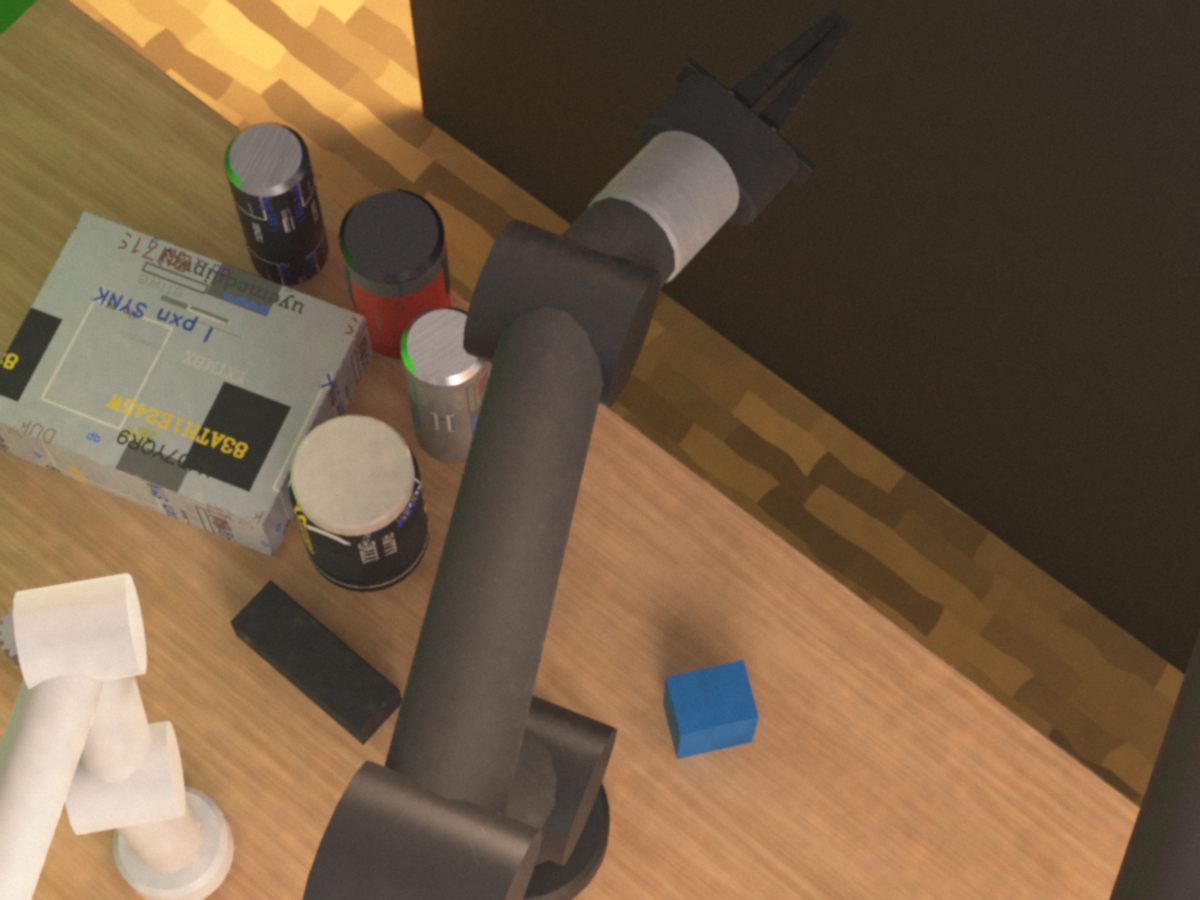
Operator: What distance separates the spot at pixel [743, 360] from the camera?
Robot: About 7 ft
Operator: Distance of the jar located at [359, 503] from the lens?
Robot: About 5 ft
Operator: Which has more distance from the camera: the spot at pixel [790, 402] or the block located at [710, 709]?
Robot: The spot at pixel [790, 402]
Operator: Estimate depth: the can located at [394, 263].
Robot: About 5 ft
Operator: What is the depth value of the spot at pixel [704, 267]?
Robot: About 7 ft
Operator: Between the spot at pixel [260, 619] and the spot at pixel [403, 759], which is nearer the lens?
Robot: The spot at pixel [403, 759]
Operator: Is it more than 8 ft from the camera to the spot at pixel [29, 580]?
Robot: No
